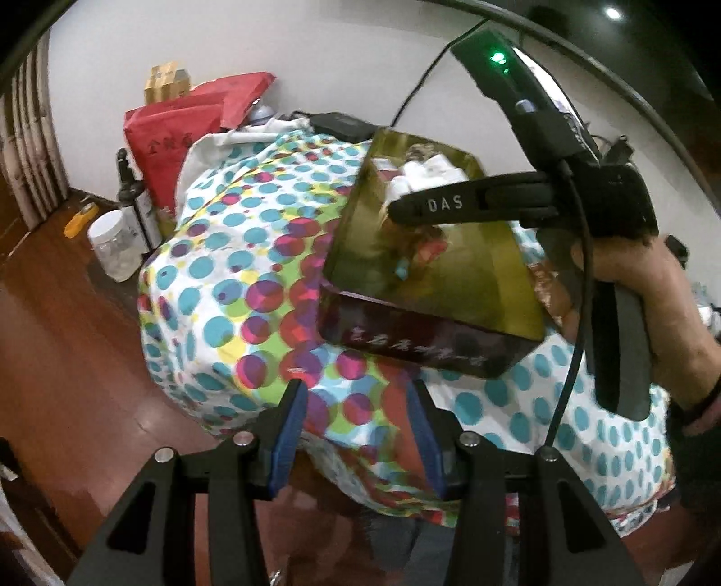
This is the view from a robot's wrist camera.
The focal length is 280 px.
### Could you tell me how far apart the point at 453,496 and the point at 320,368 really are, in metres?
0.125 m

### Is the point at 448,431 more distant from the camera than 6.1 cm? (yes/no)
Yes

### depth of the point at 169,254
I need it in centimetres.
21.1 cm

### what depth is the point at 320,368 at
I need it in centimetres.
17.6 cm

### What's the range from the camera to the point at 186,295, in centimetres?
19.0 cm

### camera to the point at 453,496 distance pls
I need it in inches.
2.4 in

